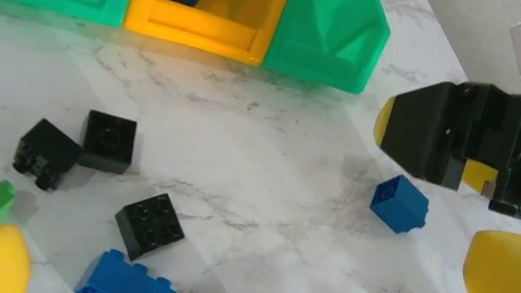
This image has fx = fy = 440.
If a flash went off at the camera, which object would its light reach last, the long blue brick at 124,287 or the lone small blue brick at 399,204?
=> the lone small blue brick
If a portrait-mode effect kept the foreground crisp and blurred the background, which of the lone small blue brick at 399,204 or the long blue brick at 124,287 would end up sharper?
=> the long blue brick
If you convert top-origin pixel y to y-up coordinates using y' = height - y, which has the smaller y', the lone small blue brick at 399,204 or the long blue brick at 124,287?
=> the long blue brick
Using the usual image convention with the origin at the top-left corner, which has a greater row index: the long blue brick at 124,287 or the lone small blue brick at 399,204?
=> the long blue brick
